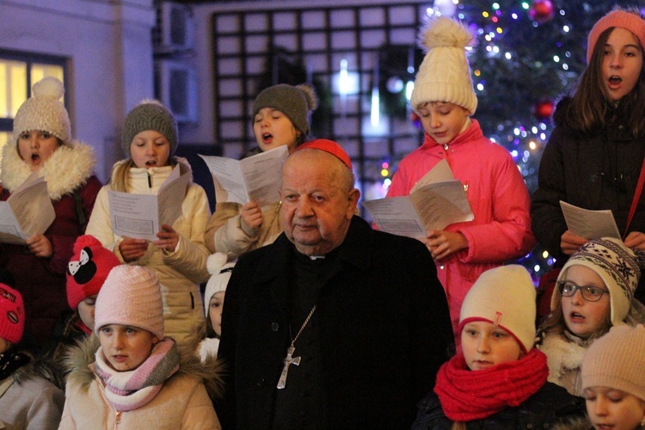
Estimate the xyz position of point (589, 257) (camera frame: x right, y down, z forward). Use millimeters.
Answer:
(857, 137, 5585)

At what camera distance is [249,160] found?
674cm

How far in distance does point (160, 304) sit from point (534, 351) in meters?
1.48

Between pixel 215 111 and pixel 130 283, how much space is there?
1275 centimetres

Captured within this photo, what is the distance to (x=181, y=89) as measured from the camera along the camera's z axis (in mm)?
17696

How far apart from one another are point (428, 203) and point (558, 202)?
1.72 feet

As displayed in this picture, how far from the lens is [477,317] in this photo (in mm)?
5133

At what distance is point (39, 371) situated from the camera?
6.77 meters

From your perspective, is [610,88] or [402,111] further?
[402,111]

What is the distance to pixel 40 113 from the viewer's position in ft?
27.0

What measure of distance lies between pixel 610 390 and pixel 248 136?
14.2 metres

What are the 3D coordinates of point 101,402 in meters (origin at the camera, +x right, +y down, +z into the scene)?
(-0.73, 0.62, 5.79)

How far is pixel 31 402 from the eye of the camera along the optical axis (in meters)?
6.64

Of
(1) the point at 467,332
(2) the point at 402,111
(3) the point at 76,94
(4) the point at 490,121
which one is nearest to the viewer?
(1) the point at 467,332

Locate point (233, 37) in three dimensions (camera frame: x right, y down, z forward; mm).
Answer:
(-938, -1871, 18328)

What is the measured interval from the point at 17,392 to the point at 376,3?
1170cm

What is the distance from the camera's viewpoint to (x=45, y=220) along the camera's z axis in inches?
306

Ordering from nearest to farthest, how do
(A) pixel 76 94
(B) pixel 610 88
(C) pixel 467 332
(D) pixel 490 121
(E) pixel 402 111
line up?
1. (C) pixel 467 332
2. (B) pixel 610 88
3. (D) pixel 490 121
4. (A) pixel 76 94
5. (E) pixel 402 111

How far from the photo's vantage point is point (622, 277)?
5523mm

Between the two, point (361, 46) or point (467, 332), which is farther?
point (361, 46)

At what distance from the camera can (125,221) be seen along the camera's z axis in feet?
23.3

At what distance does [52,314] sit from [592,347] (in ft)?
12.8

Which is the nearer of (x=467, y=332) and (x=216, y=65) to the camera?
(x=467, y=332)
